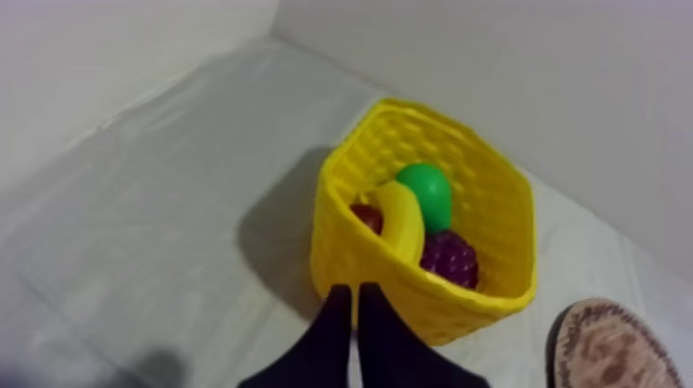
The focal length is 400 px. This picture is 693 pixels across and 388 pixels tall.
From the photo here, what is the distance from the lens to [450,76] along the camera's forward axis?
1.988 feet

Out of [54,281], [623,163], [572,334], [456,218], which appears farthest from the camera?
[623,163]

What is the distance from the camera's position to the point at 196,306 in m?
0.283

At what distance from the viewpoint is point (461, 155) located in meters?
0.421

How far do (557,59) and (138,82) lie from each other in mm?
590

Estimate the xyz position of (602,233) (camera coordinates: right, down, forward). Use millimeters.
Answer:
(390, 55, 515)

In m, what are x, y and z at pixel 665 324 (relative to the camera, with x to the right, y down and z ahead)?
(0.444, 0.176, 0.402)

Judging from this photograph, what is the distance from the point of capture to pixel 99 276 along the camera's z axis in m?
0.273

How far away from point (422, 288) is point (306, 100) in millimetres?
378

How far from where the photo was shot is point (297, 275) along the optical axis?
332mm

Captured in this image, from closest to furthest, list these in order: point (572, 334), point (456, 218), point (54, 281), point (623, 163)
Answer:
point (54, 281), point (572, 334), point (456, 218), point (623, 163)

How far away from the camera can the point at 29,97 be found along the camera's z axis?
11.58 inches

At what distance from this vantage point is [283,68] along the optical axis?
1.993 feet

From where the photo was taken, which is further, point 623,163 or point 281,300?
point 623,163

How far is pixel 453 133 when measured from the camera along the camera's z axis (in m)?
0.417

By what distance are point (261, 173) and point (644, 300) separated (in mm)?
532

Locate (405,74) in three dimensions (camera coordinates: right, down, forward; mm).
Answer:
(98, -203, 636)

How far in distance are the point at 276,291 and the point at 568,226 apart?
41.5cm

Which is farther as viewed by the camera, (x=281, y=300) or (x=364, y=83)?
(x=364, y=83)

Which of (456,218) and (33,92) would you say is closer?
(33,92)

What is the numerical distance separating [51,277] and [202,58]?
0.404 m

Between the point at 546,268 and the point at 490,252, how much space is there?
4.22 inches

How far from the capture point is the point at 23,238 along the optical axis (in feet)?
0.877
